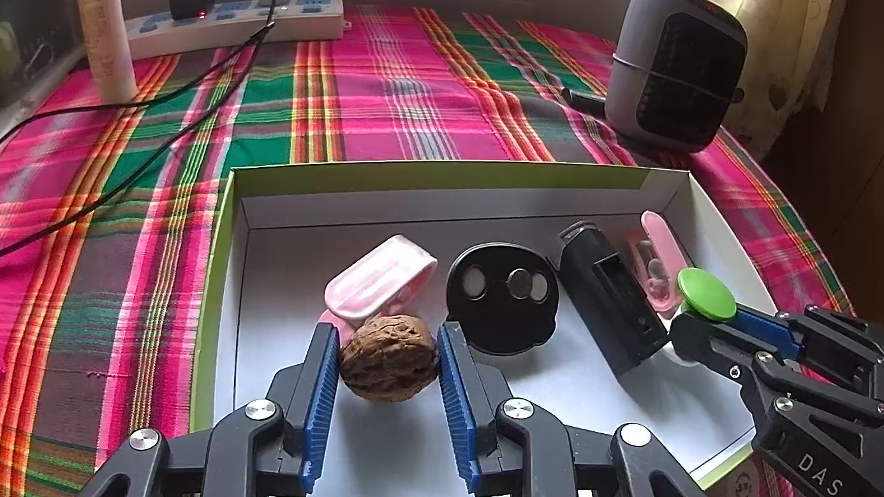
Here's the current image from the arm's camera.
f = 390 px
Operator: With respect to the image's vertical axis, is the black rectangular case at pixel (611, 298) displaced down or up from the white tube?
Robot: down
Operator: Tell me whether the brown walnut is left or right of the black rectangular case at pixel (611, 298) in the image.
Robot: left
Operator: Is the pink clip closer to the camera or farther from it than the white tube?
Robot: closer
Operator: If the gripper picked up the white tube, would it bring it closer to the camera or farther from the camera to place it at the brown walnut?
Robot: closer
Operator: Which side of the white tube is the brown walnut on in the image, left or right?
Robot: right
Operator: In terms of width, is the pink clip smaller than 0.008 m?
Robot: no
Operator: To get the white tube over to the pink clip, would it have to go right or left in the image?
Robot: right
